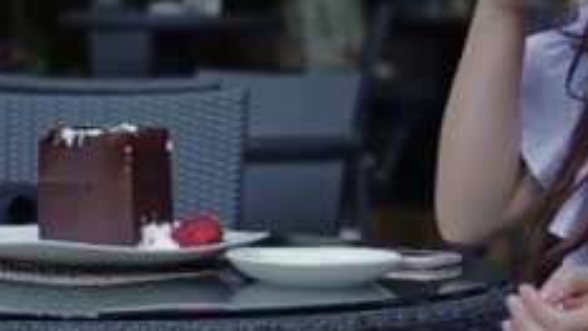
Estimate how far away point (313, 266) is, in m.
1.99
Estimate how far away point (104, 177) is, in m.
2.12
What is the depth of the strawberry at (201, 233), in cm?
215.4
